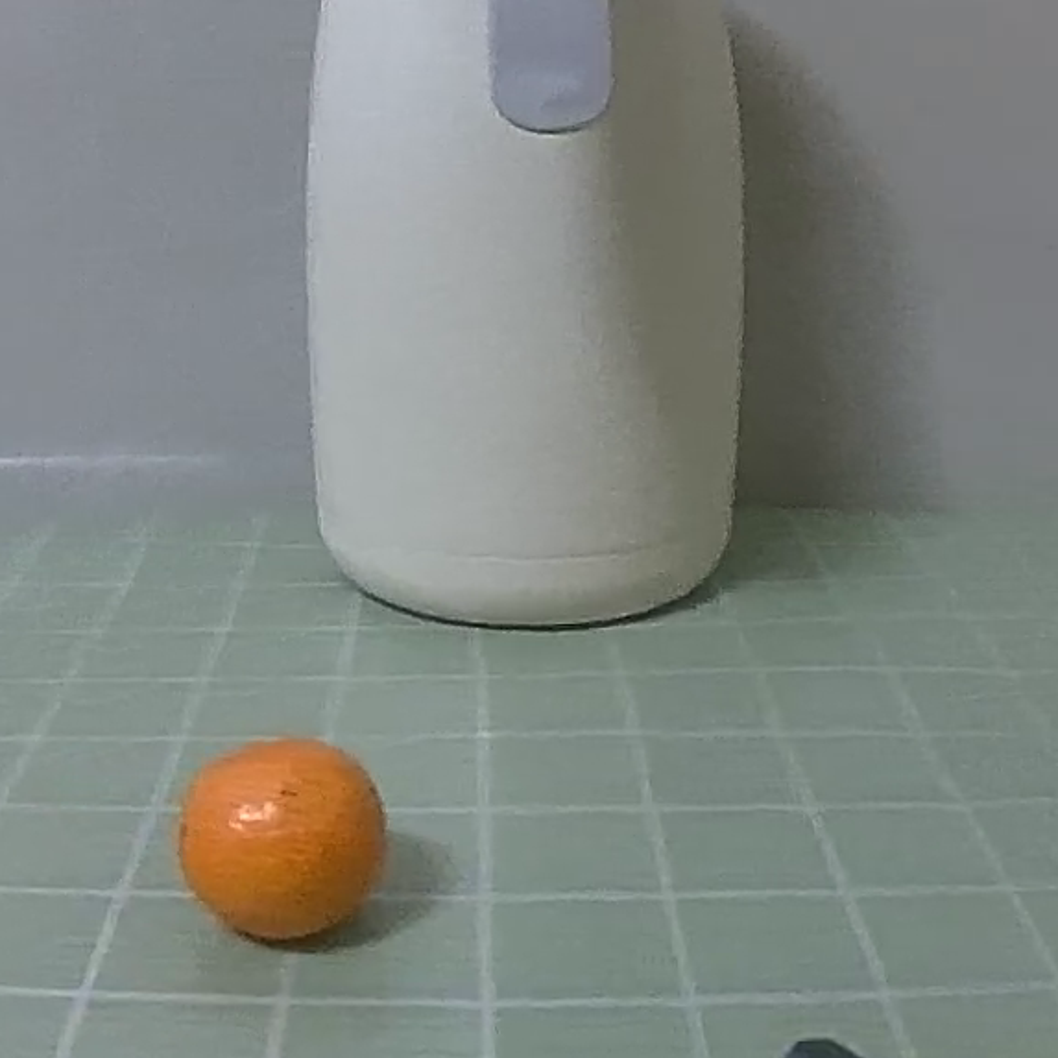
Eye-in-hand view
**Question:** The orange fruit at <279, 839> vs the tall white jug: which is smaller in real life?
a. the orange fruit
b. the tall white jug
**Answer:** a.

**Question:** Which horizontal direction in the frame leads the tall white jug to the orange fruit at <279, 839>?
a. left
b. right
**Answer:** a.

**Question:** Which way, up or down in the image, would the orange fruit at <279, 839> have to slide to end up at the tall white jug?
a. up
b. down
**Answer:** a.

